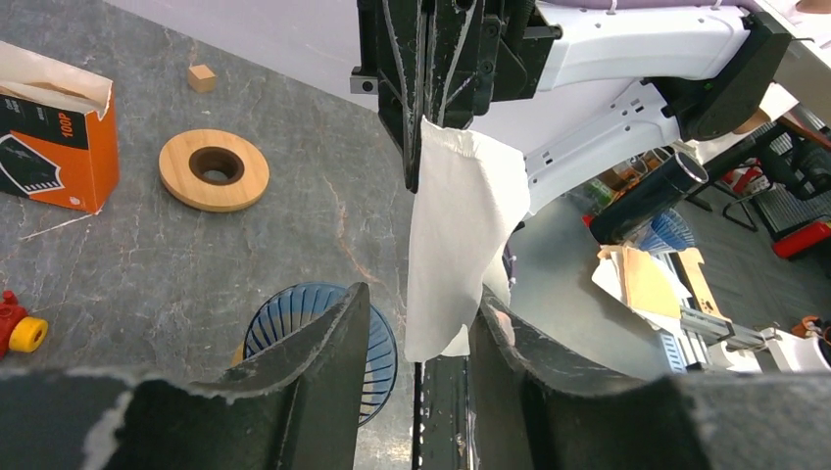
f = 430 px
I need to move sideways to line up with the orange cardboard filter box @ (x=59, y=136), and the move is 30.5 cm to the left.
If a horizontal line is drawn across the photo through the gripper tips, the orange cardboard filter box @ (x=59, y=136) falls above it.
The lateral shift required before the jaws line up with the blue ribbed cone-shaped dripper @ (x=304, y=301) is 7.6 cm to the left.
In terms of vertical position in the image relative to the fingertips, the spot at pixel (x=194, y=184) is further up.
